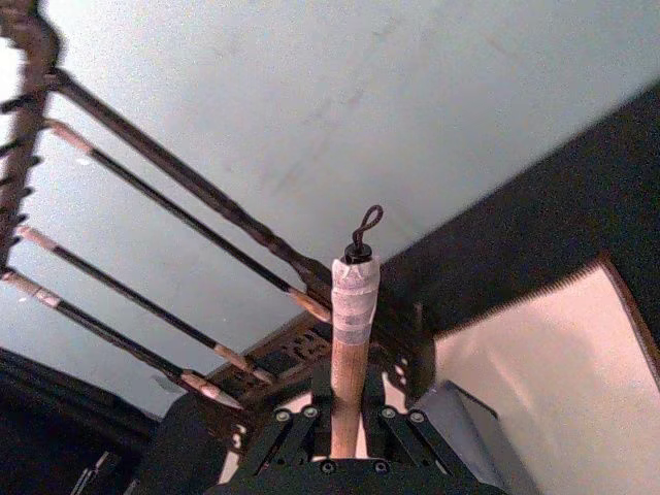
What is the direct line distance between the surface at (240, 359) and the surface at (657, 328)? Around 30.6 centimeters
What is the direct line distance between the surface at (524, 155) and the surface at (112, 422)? Around 103.4 centimeters
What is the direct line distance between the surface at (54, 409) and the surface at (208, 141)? Around 83.1 centimeters
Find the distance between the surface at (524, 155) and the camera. Around 37.8 centimeters
